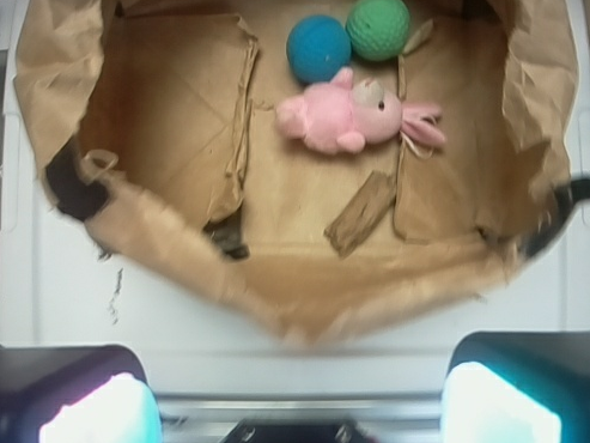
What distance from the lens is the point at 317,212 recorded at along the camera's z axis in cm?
26.1

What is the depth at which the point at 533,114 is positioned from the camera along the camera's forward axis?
16.8cm

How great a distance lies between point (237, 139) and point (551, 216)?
0.593 ft

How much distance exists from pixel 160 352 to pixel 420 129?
220mm

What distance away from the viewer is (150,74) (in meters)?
0.26

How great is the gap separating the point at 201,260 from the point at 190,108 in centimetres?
15.6

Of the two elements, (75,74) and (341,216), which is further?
(341,216)

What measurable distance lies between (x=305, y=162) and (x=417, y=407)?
0.579 feet

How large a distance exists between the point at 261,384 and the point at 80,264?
0.475 feet

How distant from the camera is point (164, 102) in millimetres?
261

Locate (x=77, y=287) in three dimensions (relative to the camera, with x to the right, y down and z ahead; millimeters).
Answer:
(-146, 44, 256)

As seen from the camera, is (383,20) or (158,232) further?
(383,20)

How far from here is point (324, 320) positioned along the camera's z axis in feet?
0.43

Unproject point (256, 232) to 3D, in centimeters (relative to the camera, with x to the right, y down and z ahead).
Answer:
(-2.5, 0.7, 25.8)

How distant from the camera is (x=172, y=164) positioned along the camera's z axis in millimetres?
259

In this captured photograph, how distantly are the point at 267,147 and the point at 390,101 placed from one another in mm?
83

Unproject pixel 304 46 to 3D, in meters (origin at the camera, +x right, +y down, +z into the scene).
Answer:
(0.006, -0.103, 0.232)

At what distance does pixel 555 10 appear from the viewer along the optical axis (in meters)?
0.16

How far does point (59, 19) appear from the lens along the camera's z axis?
160 mm

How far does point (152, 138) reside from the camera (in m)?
0.26

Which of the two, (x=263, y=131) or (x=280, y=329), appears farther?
(x=263, y=131)
